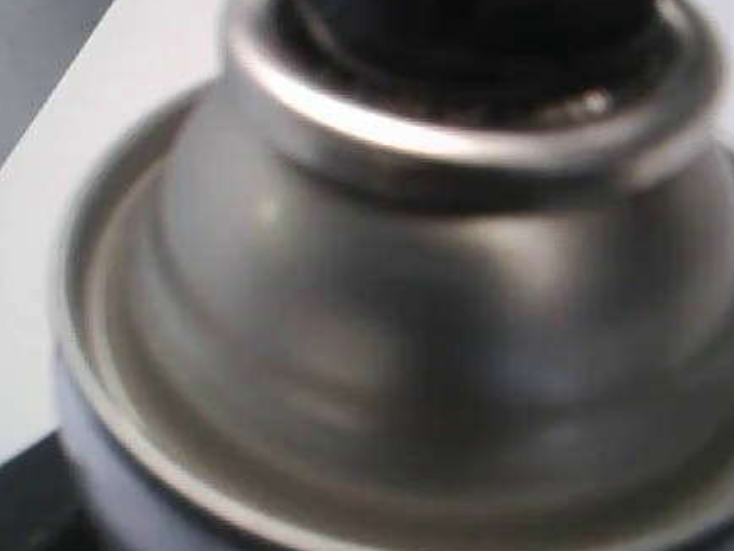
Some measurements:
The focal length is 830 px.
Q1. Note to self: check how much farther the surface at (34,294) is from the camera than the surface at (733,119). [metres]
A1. 0.16 metres

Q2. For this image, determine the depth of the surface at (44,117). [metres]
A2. 0.44 metres

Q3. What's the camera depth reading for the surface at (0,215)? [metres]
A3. 0.43 metres

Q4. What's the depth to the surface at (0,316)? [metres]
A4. 0.40 metres

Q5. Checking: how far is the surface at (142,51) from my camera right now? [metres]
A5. 0.41 metres

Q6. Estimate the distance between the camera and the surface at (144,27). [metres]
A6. 0.41 metres

